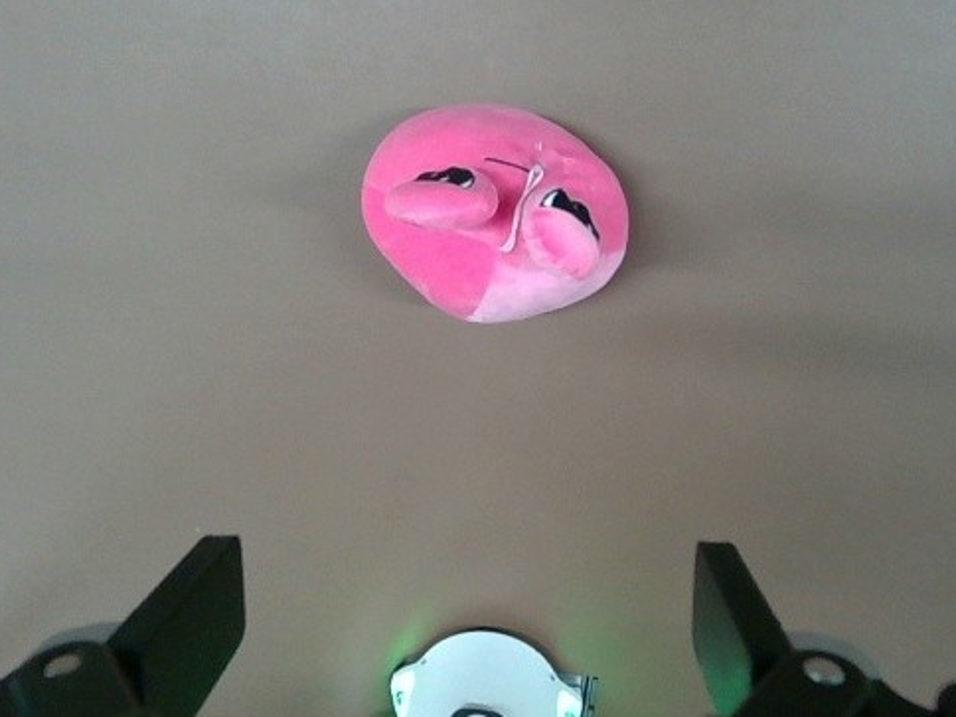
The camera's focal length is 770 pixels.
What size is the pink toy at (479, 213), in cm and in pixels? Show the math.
True span ≈ 18.4 cm
Edges: (364, 213), (627, 213)
Span in the image = 627 - 364 = 263 px
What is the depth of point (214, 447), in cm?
68.9
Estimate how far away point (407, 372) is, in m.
0.652
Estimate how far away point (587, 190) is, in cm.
50.2
